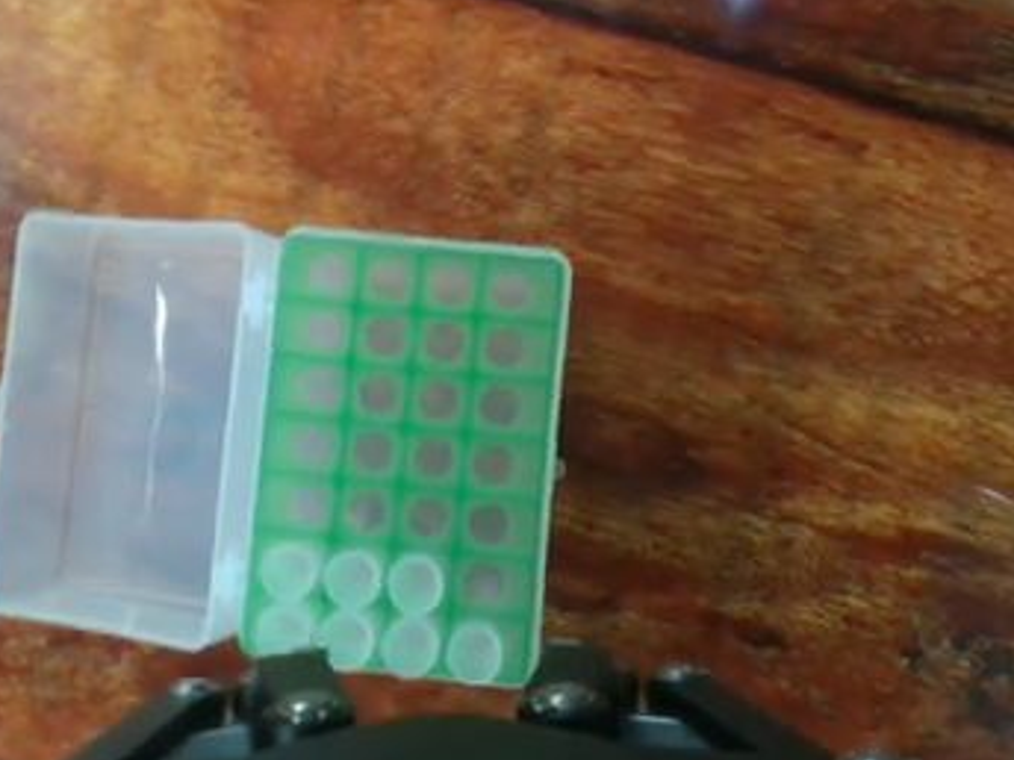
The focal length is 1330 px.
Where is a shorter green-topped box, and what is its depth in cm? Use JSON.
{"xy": [422, 322], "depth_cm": 38.4}
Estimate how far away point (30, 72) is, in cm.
52.9
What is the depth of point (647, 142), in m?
0.520
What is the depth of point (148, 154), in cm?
52.6
